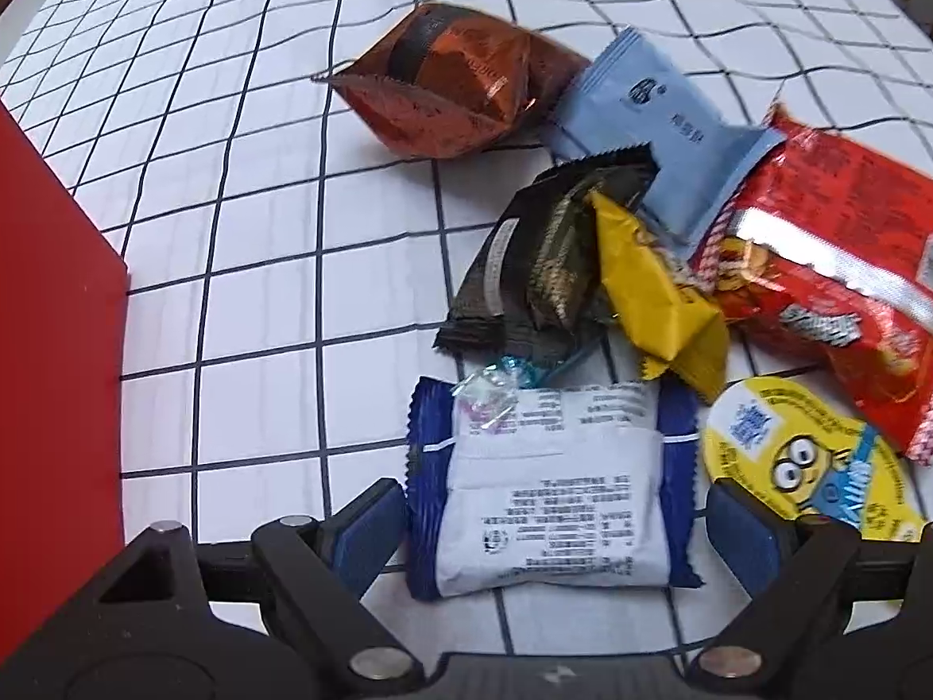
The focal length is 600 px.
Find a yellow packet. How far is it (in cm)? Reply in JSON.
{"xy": [656, 294], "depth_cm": 15.1}
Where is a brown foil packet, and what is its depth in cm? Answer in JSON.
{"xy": [445, 79], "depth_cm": 17.4}
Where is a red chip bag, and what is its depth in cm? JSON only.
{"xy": [858, 278], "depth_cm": 16.5}
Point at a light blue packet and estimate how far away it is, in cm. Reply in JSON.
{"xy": [667, 127], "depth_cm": 19.4}
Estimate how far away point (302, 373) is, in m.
0.183
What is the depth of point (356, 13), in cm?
27.5
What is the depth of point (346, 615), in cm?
7.0
